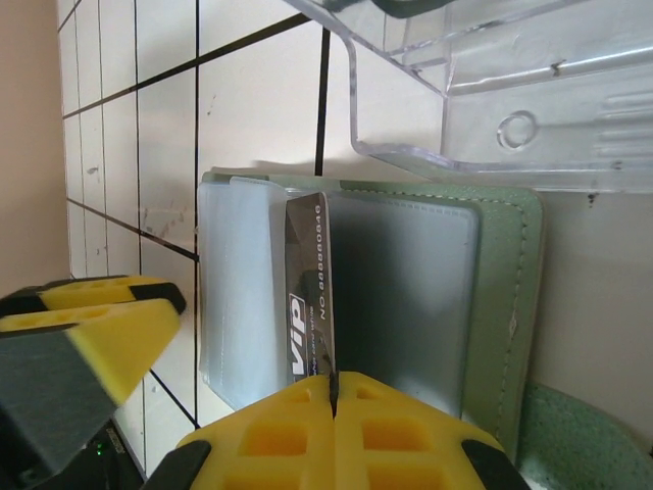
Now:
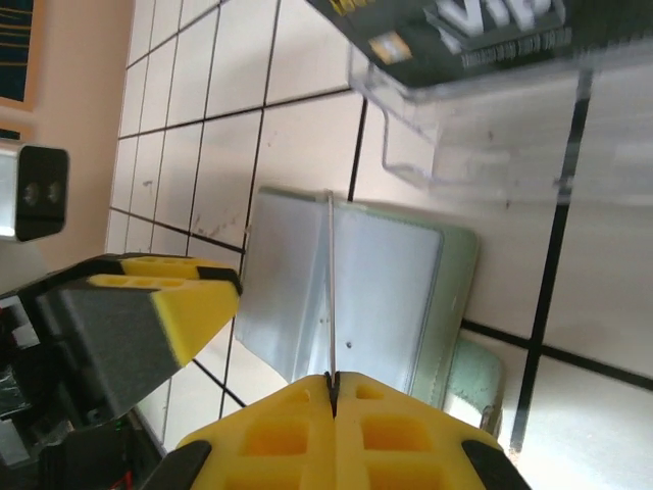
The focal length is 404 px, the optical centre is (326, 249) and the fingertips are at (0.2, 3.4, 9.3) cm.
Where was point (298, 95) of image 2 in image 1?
[235, 39]
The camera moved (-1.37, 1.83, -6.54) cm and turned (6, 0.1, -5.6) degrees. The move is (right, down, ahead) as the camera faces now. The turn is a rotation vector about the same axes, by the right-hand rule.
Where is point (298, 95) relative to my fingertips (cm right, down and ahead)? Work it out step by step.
Match in image 1: (235, 39)
Lens distortion: small
Corrected for the turn = (235, 39) rotated by (-6, -0.1, 5.6) degrees = (257, 83)
Disparity in x = 257 - 298 = -41 px
Pixels from centre = 257 - 326 = -69 px
Depth = (focal length * move right - pixels from centre * move ahead) / disparity = (404 * (-1.37) - (-69) * (-6.54)) / (-41) = (-553.48 - 451.26) / (-41) = -1004.74 / (-41) = 24.5 cm
Right of the camera = (x - centre x) * depth / focal length = (298 - 326) * 24.5 / 404 = -1.7 cm
Down from the camera = (y - centre y) * depth / focal length = (95 - 249) * 24.5 / 404 = -9.3 cm
From the fingertips = (right, down, depth) - fingertips = (-1.7, -9.3, 24.5) - (0.2, 3.4, 9.3) = (-1.9, -12.7, 15.2) cm
Between the fingers? no
